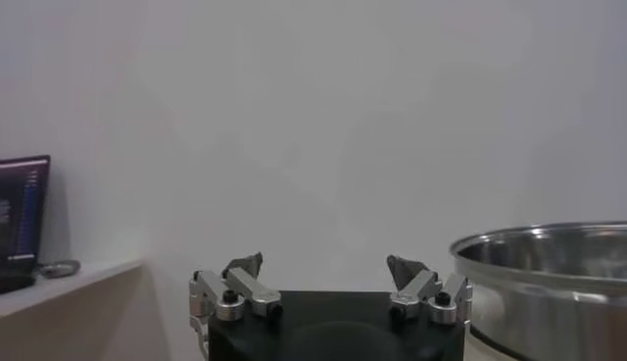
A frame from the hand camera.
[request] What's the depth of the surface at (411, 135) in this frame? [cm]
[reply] Its depth is about 68.1cm.
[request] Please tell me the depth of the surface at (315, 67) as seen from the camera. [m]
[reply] Estimated at 0.693m.
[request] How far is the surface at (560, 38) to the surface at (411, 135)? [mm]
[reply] Straight line: 357mm.
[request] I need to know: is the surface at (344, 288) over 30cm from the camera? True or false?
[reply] True.
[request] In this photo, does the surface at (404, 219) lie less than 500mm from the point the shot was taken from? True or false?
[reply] False.
